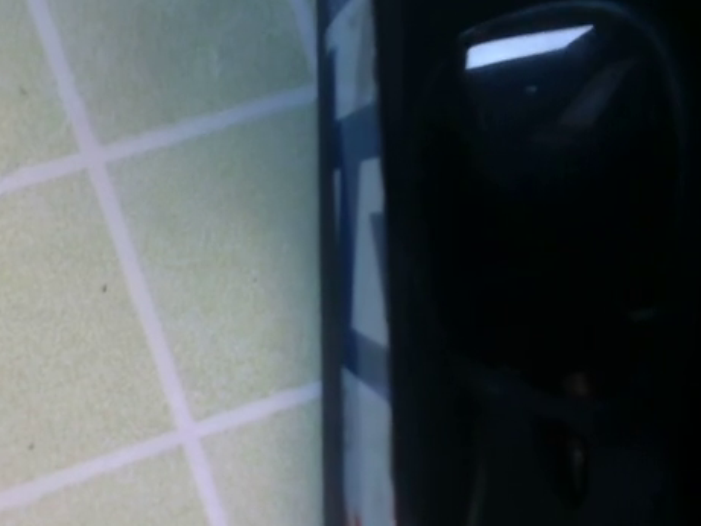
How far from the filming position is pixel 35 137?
0.493 feet

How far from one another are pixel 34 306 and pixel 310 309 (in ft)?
0.151

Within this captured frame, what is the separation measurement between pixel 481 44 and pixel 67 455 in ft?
0.317

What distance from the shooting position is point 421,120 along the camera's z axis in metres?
0.153

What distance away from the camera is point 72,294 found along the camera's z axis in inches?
5.96

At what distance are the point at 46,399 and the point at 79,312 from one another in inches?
0.60

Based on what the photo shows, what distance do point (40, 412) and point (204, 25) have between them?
70 mm

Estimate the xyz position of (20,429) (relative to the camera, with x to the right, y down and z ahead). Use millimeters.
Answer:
(-54, 27, 150)

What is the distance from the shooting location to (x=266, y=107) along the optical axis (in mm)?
158

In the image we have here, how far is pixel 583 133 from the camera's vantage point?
0.157m

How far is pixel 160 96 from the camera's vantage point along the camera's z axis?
154 millimetres

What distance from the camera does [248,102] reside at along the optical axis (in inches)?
6.18

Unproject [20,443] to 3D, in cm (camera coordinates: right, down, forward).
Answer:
(-5.4, 3.0, 15.0)

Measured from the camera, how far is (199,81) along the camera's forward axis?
156 millimetres

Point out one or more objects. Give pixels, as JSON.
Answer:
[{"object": "glasses", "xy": [542, 140]}]
